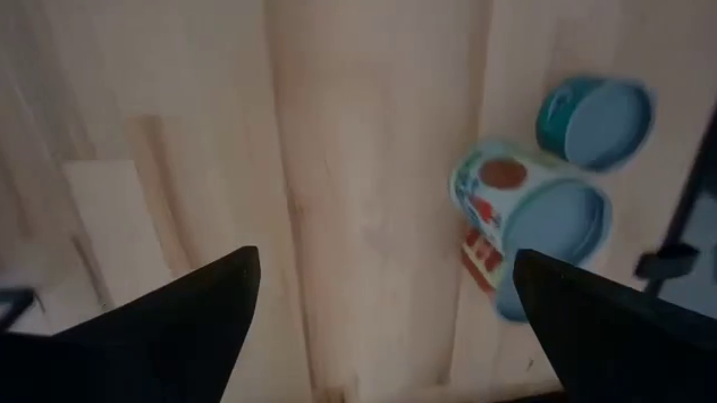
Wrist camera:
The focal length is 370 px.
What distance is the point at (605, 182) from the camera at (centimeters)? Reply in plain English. The depth of the point at (605, 182) is 30.2 centimeters.
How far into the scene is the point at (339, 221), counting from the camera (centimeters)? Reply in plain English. In camera coordinates, the point at (339, 221) has a depth of 27.8 centimeters.
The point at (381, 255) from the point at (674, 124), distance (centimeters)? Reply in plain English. The real-world distance between the point at (381, 255) and the point at (674, 124) is approximately 25.7 centimeters.
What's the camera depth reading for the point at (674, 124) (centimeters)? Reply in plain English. The camera is separated from the point at (674, 124) by 28.9 centimeters.
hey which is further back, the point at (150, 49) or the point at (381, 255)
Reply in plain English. Comparing the point at (381, 255) and the point at (150, 49), the more distant object is the point at (381, 255).
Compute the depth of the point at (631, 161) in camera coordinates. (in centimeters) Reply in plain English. From the viewpoint of this photo, the point at (631, 161) is 29.8 centimeters away.
